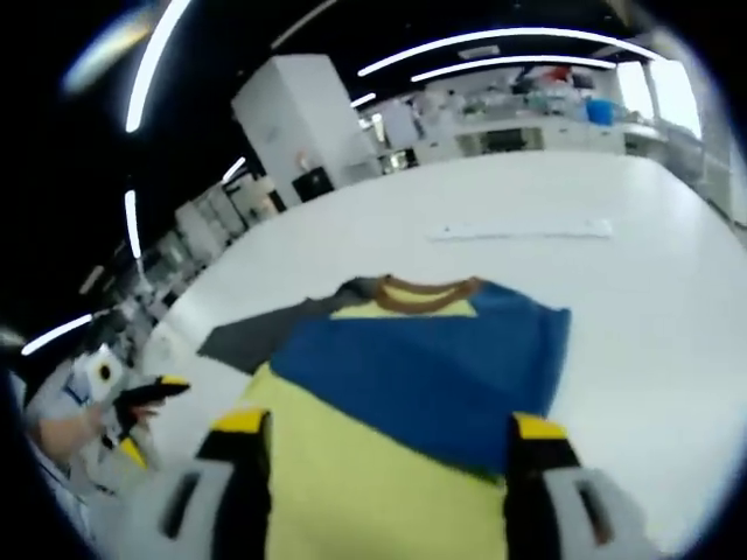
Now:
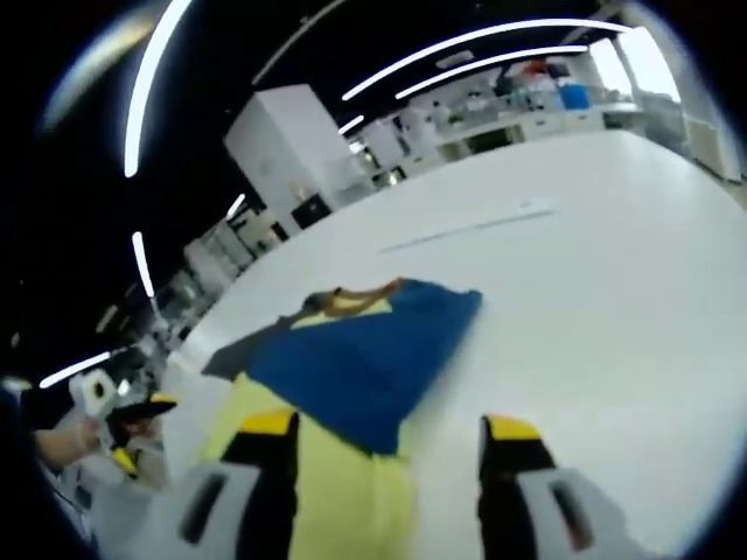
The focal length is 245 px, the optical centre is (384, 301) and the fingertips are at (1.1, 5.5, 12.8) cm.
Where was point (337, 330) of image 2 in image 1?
[404, 329]
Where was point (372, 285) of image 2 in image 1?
[435, 279]
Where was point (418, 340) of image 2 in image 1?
[519, 355]
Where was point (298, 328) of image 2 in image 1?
[343, 318]
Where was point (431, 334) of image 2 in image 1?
[528, 350]
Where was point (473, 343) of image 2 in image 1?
[568, 363]
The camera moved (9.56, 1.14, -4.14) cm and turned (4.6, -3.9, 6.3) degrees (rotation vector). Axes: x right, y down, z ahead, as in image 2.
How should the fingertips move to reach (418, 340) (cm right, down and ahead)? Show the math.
In image 1: (519, 355)
Lens distortion: too large to triangulate
Depth ~ 20.2 cm
Right of the camera = (x - centre x) * depth / focal length = (418 - 384) * 20.2 / 245 = 2.8 cm
Down from the camera = (y - centre y) * depth / focal length = (340 - 301) * 20.2 / 245 = 3.2 cm
From the fingertips = (right, down, depth) - fingertips = (2.8, 3.2, 20.2) - (1.1, 5.5, 12.8) = (1.7, -2.3, 7.4) cm
Between the fingers? no
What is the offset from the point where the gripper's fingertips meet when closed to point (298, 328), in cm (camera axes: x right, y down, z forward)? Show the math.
In image 1: (343, 318)
Lens distortion: small
Corrected for the turn = (343, 318) rotated by (-4.6, 3.9, -6.3) degrees = (363, 341)
Parallax in x = 363 - 298 = 65 px
Pixels from centre = 363 - 384 = -21 px
Depth = (focal length * move right - pixels from centre * move ahead) / parallax = (245 * 9.56 - (-21) * (-4.14)) / 65 = (2342.2 - 86.94) / 65 = 2255.26 / 65 = 34.7 cm
Right of the camera ~ -12.9 cm
Down from the camera ~ 3.9 cm
From the fingertips = (right, down, depth) - fingertips = (-12.9, 3.9, 34.7) - (1.1, 5.5, 12.8) = (-14.0, -1.6, 21.9) cm
Between the fingers? no
